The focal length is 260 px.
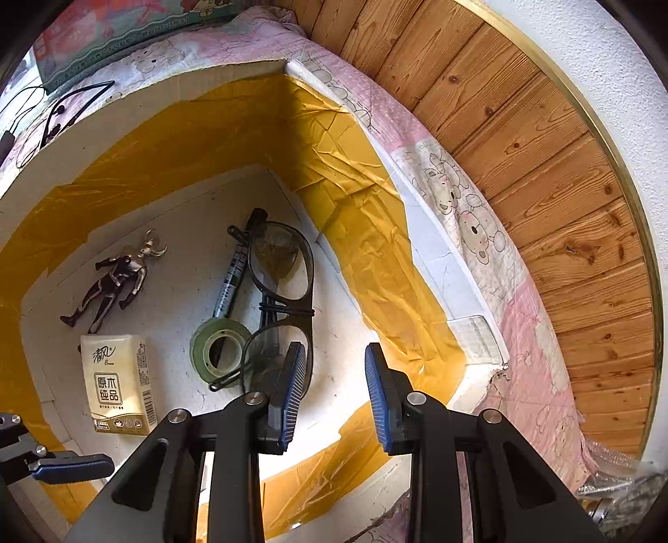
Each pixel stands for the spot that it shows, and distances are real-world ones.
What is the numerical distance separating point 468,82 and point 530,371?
1.343ft

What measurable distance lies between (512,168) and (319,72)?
306 mm

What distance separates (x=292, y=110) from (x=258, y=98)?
2.6 centimetres

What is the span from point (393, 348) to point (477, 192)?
27.2 centimetres

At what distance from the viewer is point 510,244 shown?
1.010 feet

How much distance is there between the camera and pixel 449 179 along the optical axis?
0.995ft

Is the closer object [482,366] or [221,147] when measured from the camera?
[482,366]

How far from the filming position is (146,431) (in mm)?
118

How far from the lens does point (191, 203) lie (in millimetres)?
190

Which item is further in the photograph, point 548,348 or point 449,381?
point 548,348

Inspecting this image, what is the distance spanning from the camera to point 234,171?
0.654 feet

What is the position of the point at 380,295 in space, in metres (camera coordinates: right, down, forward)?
(0.032, 0.009, 0.173)

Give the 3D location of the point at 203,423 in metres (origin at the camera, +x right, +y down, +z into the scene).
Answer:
(-0.043, 0.047, 0.068)

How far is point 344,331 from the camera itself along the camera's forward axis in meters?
0.206

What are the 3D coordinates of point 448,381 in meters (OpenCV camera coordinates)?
(0.065, 0.056, 0.128)

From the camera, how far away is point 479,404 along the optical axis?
9.2cm

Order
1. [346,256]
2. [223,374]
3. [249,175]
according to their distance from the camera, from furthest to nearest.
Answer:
1. [249,175]
2. [346,256]
3. [223,374]

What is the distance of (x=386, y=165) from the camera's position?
0.114 metres

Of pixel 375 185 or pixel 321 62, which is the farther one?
pixel 321 62

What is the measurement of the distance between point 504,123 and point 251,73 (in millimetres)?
306

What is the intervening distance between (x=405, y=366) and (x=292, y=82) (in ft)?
0.692

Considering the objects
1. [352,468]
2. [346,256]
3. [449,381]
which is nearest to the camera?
[352,468]

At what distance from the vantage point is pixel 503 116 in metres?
0.225
